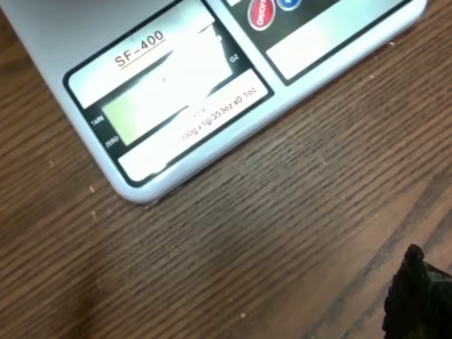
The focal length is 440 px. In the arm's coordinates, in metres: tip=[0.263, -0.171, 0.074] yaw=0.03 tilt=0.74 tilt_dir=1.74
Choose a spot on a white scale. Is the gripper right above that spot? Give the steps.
White scale: at (194, 27)
Going straight down, the gripper lands at: (215, 267)
Error right in the picture ≈ -0.006 m
Error up in the picture ≈ 0.094 m
Picture right, in the arm's axes = (cos(yaw), sin(yaw)) = (cos(0.03), sin(0.03)) = (1.000, 0.030)
Picture up, in the arm's axes = (-sin(yaw), cos(yaw)) = (-0.030, 1.000)
Move = error right × picture right + error up × picture up = -0.006 × (1.000, 0.030) + 0.094 × (-0.030, 1.000) = (-0.009, 0.094) m
Target = tip + move = (0.263, -0.171) + (-0.009, 0.094) = (0.254, -0.077) m
Length of the move = √((-0.009)² + 0.094²) = 0.094 m
Lined up (within 0.02 m)? 0.094 ≥ 0.02, so no
